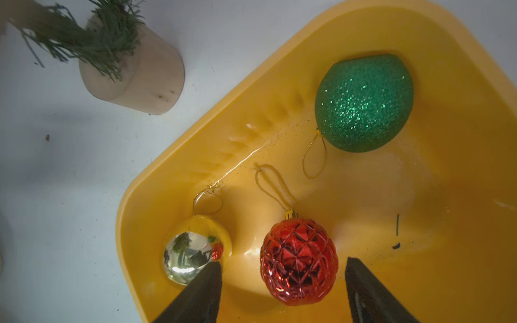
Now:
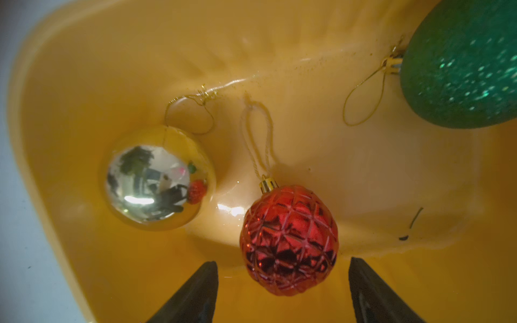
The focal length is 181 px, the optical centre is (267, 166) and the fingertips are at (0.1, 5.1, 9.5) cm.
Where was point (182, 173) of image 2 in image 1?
[205, 244]
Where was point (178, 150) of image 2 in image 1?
[202, 229]
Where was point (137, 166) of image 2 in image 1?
[183, 246]
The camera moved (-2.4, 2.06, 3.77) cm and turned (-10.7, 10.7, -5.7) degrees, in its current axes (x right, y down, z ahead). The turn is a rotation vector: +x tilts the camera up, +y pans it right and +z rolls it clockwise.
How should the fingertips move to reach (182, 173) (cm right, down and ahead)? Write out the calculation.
Same point in image 1: (205, 244)
Lens distortion: small, but non-square pixels can throw off triangulation
Depth by eye: about 9.5 cm
Right of the camera = (x - centre x) * depth / focal length = (182 - 267) * 9.5 / 181 = -4.5 cm
Down from the camera = (y - centre y) * depth / focal length = (173 - 166) * 9.5 / 181 = 0.4 cm
From the fingertips = (right, down, depth) - fingertips = (-4.5, 0.4, 9.5) - (0.1, 5.1, 9.5) = (-4.6, -4.7, 0.0) cm
Between the fingers? no
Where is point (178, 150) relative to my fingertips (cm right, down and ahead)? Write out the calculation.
Same point in image 1: (202, 229)
Lens distortion: small, but non-square pixels can throw off triangulation
Depth by eye: about 9.6 cm
Right of the camera = (x - centre x) * depth / focal length = (178 - 267) * 9.6 / 181 = -4.7 cm
Down from the camera = (y - centre y) * depth / focal length = (150 - 166) * 9.6 / 181 = -0.8 cm
From the fingertips = (right, down, depth) - fingertips = (-4.7, -0.8, 9.6) - (0.1, 5.1, 9.5) = (-4.8, -5.9, 0.1) cm
Between the fingers? no
